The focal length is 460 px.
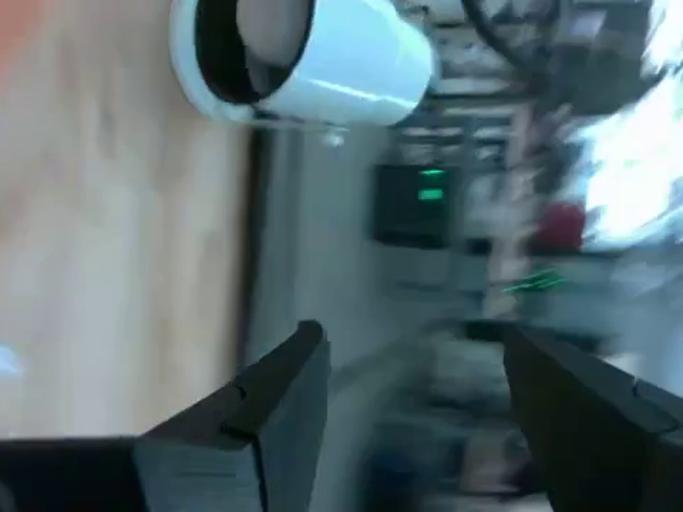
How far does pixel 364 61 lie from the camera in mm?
305

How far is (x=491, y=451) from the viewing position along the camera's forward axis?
2576mm

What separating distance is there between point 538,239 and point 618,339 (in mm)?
800

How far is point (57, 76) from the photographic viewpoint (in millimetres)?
285

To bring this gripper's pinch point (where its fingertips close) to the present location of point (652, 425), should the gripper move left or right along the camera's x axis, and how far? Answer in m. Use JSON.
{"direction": "right", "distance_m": 0.022}

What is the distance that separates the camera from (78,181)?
30.3 cm

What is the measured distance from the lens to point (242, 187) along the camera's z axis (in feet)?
1.465

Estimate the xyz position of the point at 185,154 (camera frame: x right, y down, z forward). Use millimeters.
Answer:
(-123, -81, 379)

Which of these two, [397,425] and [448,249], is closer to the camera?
[397,425]

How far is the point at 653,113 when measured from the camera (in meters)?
2.797

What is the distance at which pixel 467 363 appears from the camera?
2797 millimetres

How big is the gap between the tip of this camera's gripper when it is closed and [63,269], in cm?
27.3

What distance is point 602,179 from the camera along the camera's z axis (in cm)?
288.1

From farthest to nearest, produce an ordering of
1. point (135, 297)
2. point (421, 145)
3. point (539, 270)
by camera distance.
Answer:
point (421, 145)
point (539, 270)
point (135, 297)

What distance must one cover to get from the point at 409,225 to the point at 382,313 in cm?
58.9

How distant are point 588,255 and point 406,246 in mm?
1186

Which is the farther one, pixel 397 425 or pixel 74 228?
pixel 397 425

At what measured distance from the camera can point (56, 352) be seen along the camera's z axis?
0.302 metres

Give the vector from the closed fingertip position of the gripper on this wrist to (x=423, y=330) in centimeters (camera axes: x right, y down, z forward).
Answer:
(51.9, 46.7, 287.0)

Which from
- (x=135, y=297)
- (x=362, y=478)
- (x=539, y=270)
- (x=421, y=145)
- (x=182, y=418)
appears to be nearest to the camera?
(x=182, y=418)

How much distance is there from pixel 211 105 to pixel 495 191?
2870 mm

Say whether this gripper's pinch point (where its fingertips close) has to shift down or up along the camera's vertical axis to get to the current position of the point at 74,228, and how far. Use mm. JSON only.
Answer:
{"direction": "up", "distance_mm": 37}

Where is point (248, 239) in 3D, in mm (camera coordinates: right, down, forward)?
(-89, -16, 455)

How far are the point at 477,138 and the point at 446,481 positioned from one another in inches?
85.19

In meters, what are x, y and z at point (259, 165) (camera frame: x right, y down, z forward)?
(-0.078, -0.087, 0.456)

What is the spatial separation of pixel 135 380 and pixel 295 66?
258 millimetres
